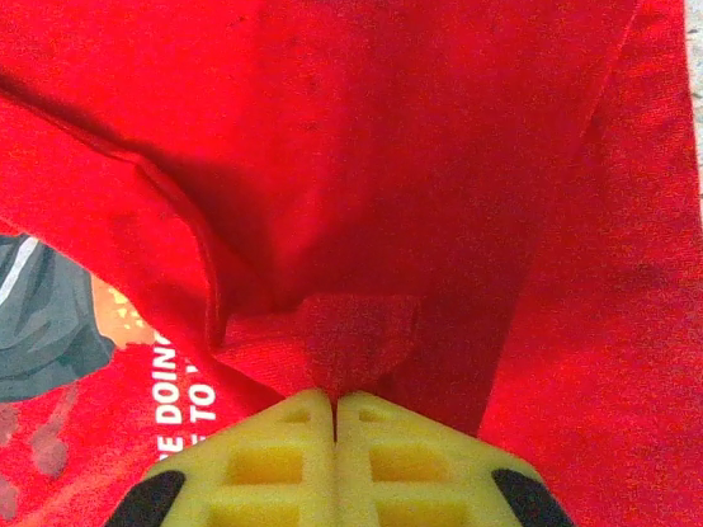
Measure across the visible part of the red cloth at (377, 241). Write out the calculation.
Actual size ≈ 18.8 cm
Endpoints: (58, 248), (701, 234)
Size in the image = √((701 − 58)² + (248 − 234)²) = 643 px
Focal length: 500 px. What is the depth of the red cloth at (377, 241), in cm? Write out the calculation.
Depth = focal length × actual size / size in the image = 500 × 18.8 / 643 = 14.6 cm
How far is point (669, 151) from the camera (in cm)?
12.2
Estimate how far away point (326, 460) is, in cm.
6.6
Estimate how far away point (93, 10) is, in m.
0.168
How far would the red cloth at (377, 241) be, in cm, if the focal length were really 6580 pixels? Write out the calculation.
Depth = focal length × actual size / size in the image = 6580 × 18.8 / 643 = 192.4 cm
